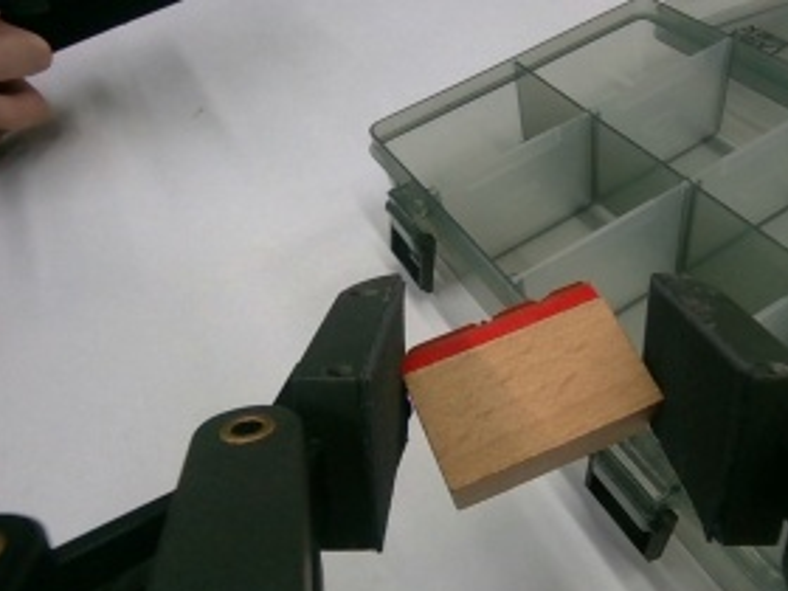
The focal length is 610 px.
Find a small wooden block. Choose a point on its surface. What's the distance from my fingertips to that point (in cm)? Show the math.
Where the fingertips would meet: at (531, 373), depth ≈ 11.2 cm
Small wooden block: at (530, 384), depth ≈ 9.4 cm
Ahead = object depth - fingertip depth = 9.4 - 11.2 = -1.8 cm
Right of the fingertips ≈ -0.2 cm
Down from the fingertips ≈ 0.1 cm
Total distance = sqrt(ahead^2 + right^2 + down^2) = sqrt((-1.8)^2 + (-0.2)^2 + 0.1^2) = 1.8 cm
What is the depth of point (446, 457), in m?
0.089
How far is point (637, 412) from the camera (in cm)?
9.1
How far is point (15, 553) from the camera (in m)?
0.055
